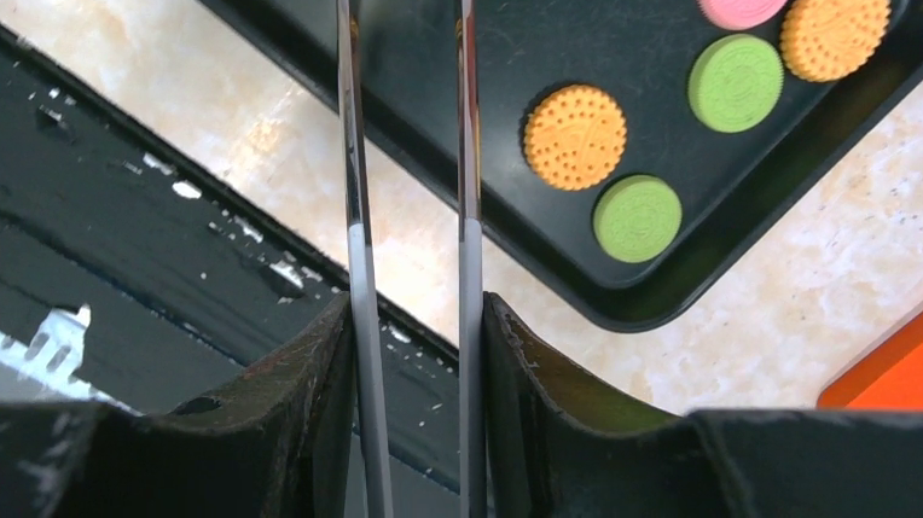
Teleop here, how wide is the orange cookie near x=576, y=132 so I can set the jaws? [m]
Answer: 0.048 meters
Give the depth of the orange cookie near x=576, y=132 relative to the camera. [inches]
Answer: 9.5 inches
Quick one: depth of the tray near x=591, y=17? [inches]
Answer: 9.3 inches
